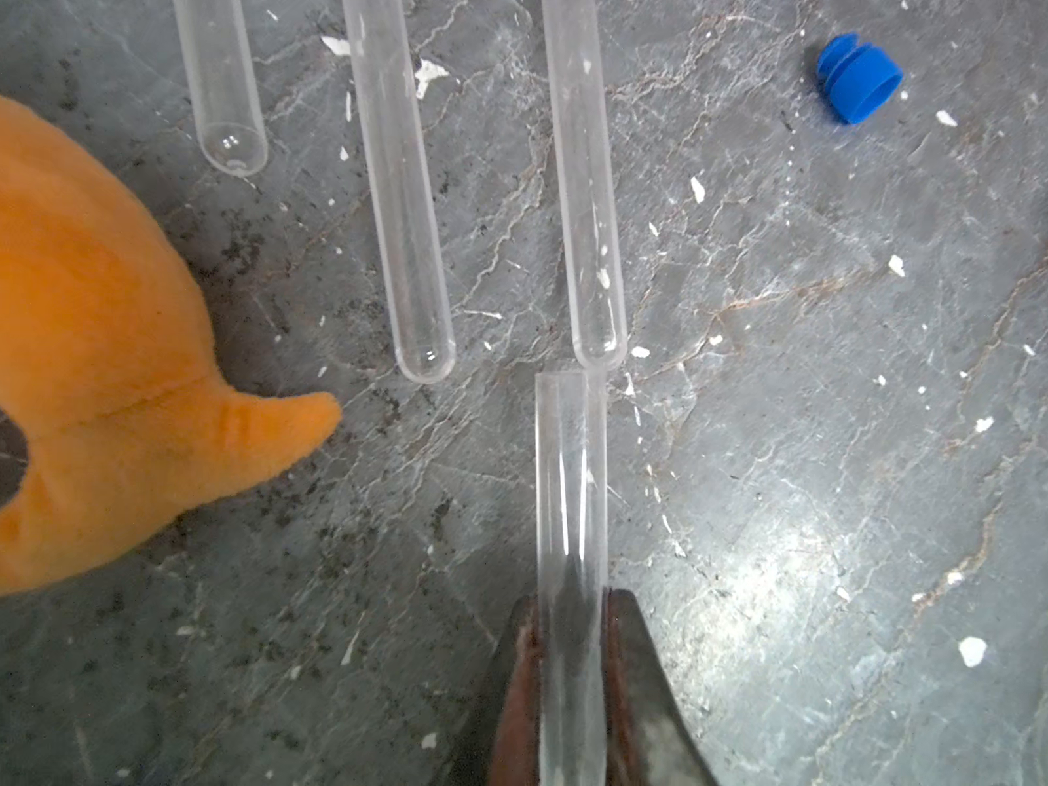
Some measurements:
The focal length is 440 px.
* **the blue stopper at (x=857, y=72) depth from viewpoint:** 123 mm
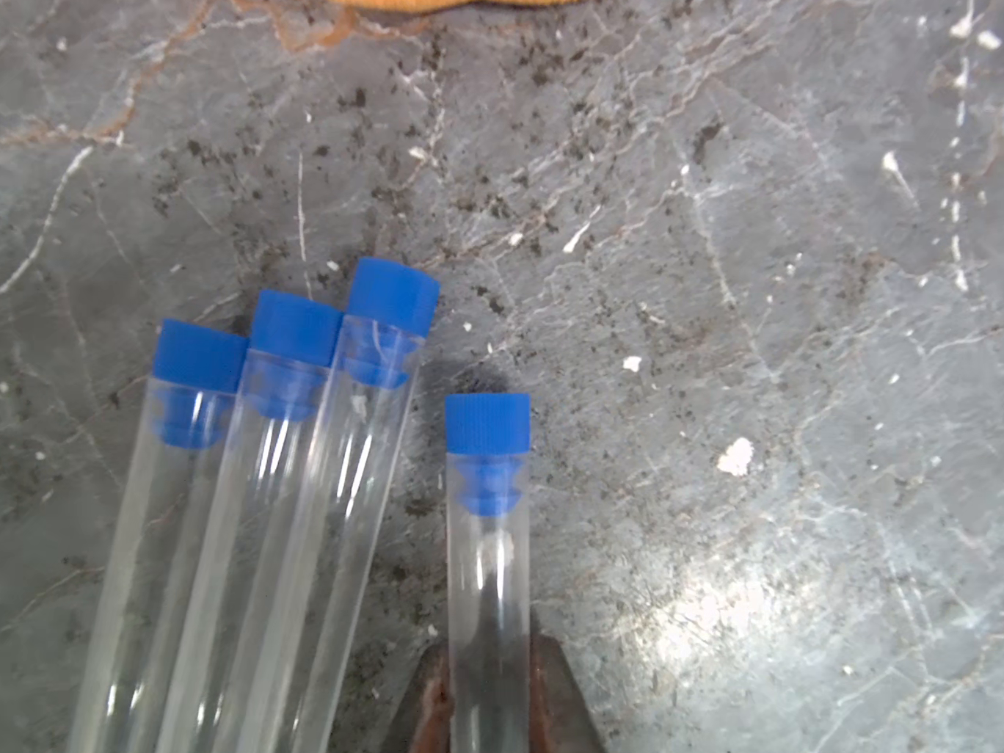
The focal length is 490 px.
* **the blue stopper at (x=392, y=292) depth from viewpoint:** 90 mm
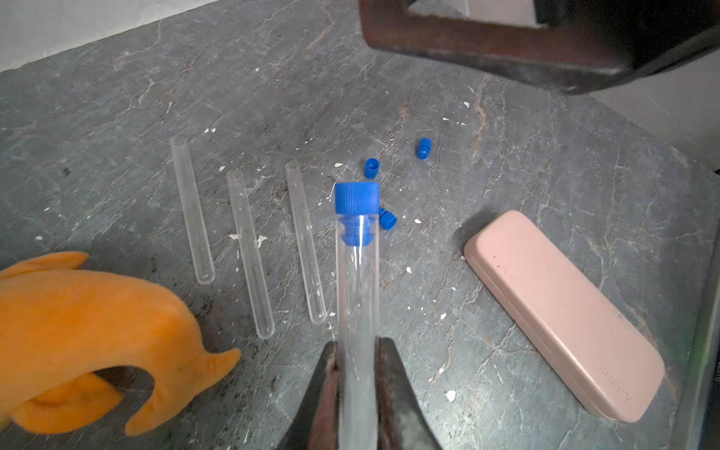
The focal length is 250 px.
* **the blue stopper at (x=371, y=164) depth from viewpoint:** 272 mm
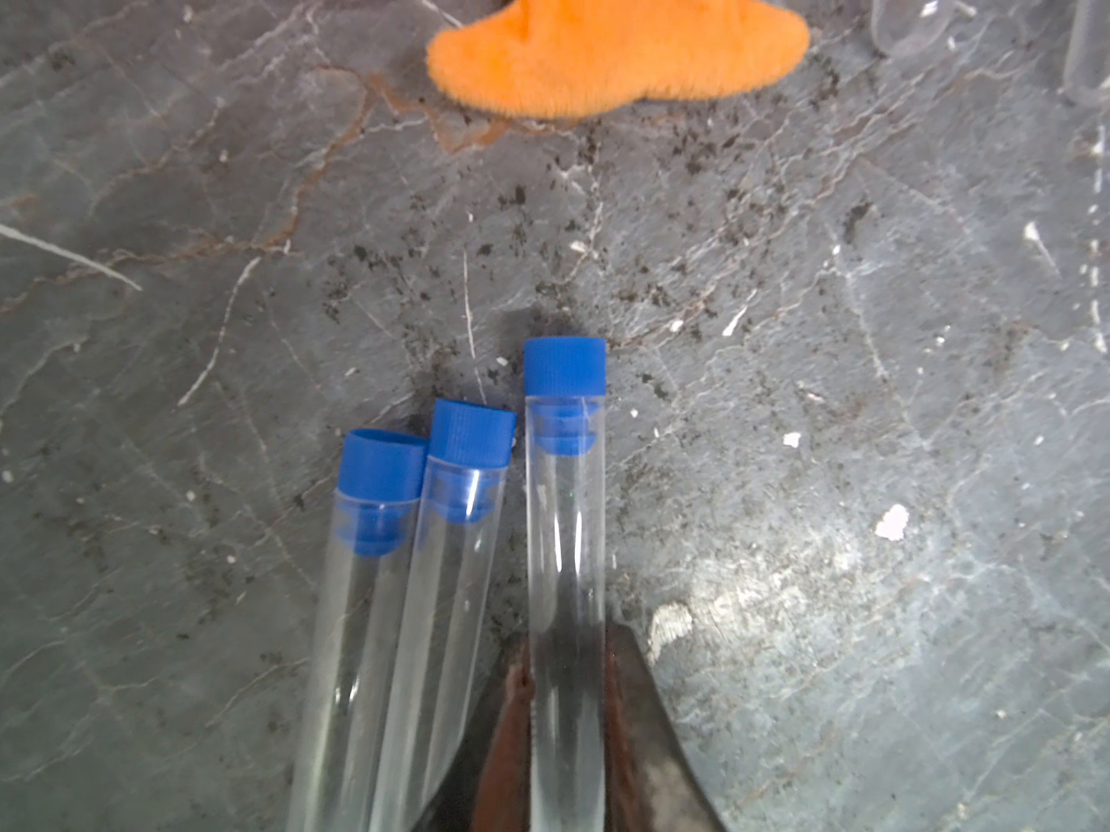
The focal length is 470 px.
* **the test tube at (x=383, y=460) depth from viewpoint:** 86 mm
